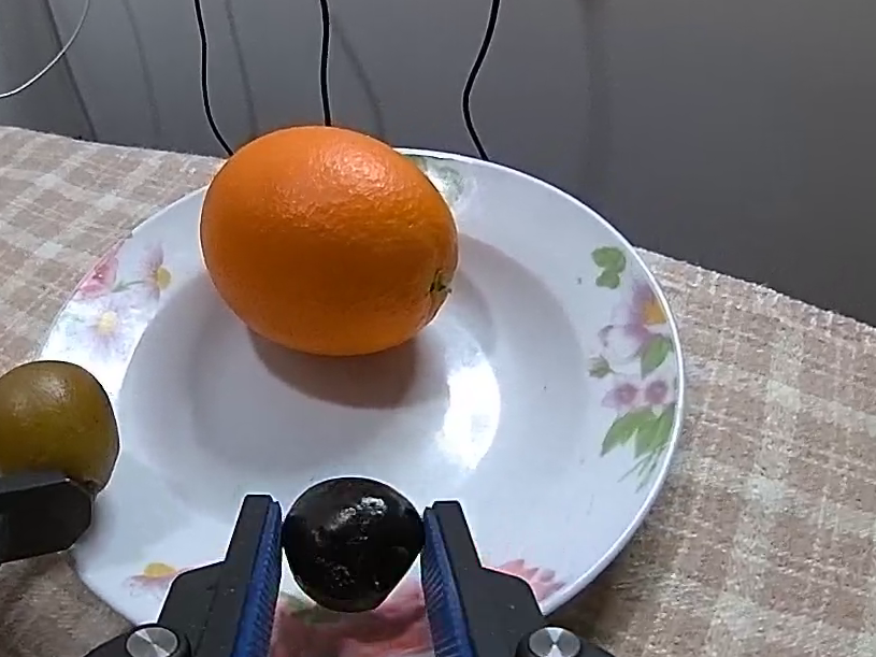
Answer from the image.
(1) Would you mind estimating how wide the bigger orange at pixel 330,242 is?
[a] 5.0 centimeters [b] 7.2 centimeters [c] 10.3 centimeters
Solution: b
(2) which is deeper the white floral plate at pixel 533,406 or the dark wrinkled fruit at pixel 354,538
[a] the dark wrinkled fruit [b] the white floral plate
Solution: b
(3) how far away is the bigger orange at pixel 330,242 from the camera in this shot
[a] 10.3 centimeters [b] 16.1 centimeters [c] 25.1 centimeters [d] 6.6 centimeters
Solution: b
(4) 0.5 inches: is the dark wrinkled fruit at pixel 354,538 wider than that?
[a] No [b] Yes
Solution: b
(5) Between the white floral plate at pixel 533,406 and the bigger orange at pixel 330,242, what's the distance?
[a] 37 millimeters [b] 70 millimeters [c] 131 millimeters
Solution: b
